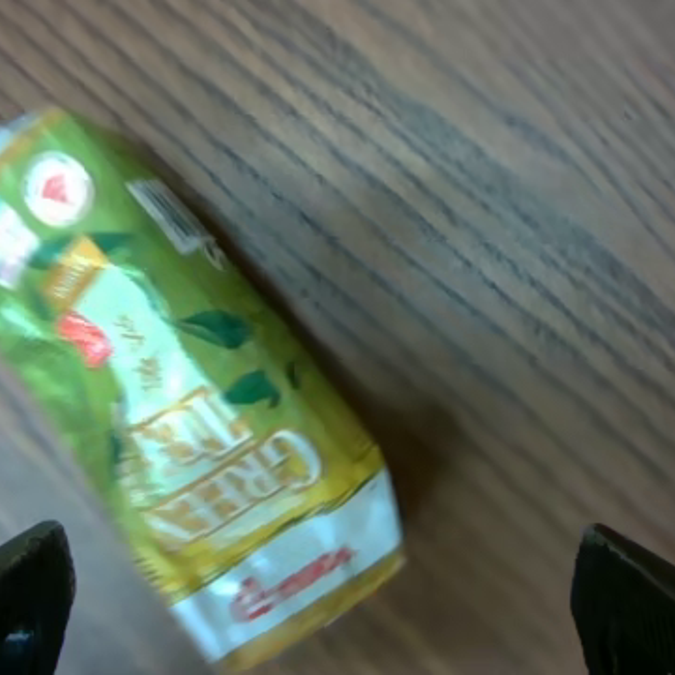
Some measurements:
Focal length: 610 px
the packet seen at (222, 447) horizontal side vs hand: left
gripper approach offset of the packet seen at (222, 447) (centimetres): 4
